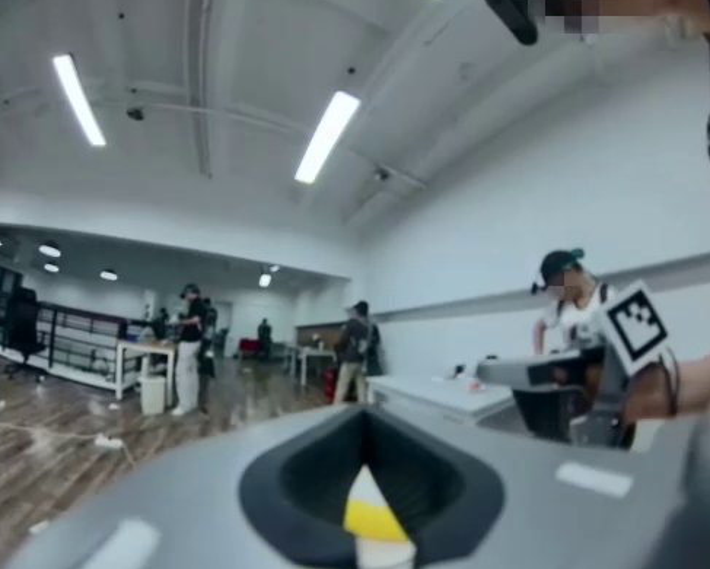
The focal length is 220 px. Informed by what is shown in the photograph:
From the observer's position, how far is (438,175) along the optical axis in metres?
2.629

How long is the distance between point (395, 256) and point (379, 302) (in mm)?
761

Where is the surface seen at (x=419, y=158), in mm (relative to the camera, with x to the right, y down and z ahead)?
(757, -1527, 2396)

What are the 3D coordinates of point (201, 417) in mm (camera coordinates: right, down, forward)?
(-1782, 1512, 1997)

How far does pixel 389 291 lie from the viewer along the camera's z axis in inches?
125.84

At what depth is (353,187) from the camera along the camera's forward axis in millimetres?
3380

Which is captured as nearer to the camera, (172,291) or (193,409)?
(193,409)

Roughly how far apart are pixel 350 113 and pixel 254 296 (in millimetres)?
6494

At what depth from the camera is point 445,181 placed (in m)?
2.496

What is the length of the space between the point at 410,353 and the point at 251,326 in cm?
572.2

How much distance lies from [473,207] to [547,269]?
146.7 cm

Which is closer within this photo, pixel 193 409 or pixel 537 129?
pixel 537 129

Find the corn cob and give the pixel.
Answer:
(373, 518)

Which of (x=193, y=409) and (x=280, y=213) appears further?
(x=280, y=213)

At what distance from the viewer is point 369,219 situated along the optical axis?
12.947 ft

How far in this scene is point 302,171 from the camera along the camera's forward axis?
2371 millimetres

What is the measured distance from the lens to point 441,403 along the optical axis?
40.64 inches

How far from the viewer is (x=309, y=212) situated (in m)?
3.794
